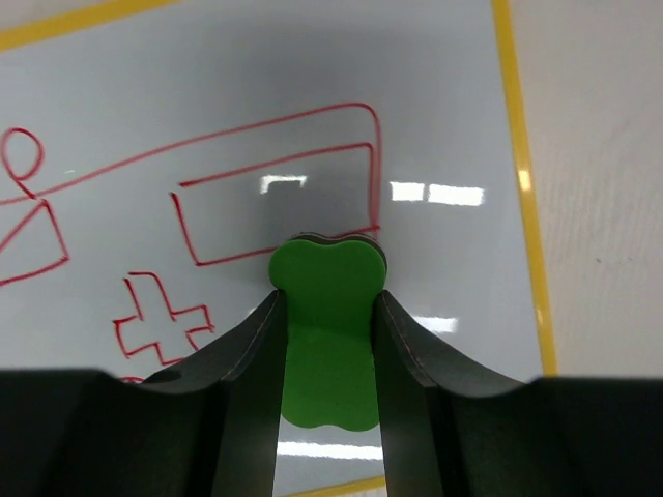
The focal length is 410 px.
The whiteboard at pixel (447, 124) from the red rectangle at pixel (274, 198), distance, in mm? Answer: Estimated: 71 millimeters.
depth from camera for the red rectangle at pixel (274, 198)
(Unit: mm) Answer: 157 millimeters from the camera.
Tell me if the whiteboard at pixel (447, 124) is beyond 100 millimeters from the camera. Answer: yes
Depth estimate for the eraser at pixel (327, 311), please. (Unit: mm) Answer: 148 millimeters, roughly.
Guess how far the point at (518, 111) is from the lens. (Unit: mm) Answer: 150 millimeters from the camera.
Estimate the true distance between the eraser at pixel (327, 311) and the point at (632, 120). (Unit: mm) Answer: 136 millimeters
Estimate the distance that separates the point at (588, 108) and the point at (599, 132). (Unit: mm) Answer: It's about 10 millimeters.
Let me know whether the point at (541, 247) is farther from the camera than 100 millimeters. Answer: yes
